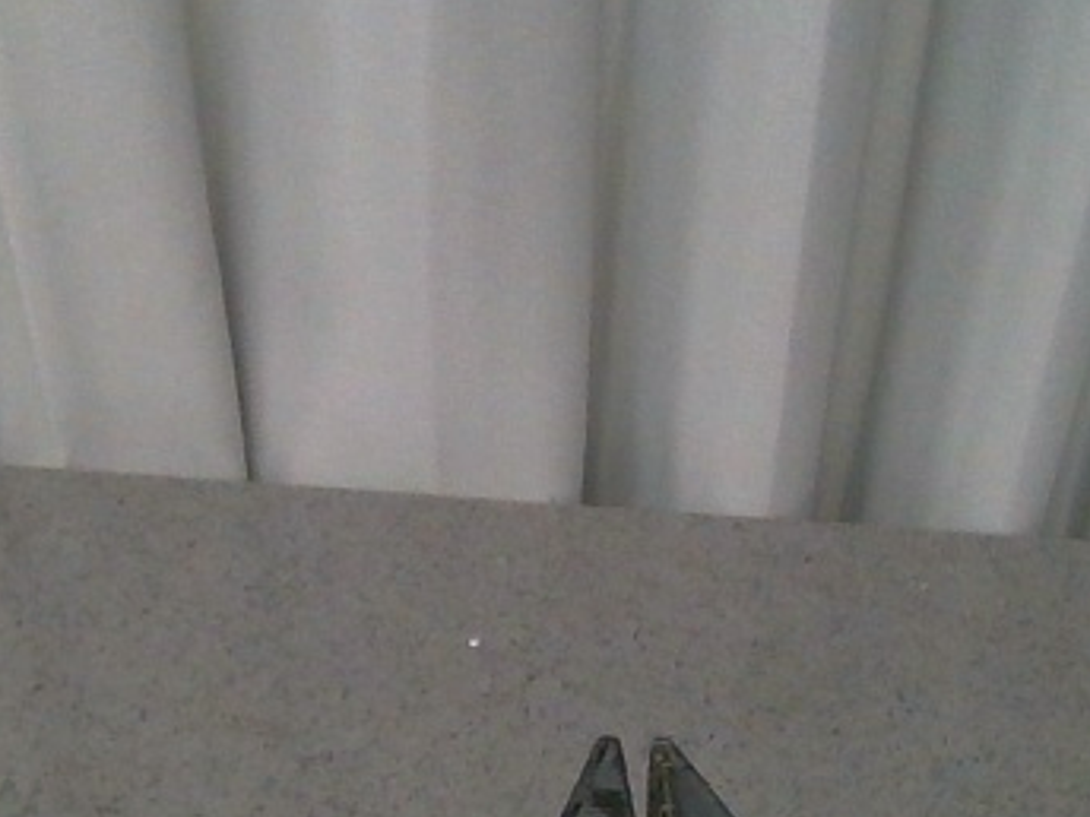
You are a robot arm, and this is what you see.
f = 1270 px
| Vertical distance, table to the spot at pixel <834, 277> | 4.6 inches |
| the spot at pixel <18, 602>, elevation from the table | 0.0 inches |
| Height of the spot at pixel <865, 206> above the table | 5.7 inches |
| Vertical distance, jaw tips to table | 11.0 inches |
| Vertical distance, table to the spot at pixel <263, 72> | 8.2 inches |
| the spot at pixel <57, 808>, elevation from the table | 0.0 inches |
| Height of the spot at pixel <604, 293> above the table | 3.9 inches |
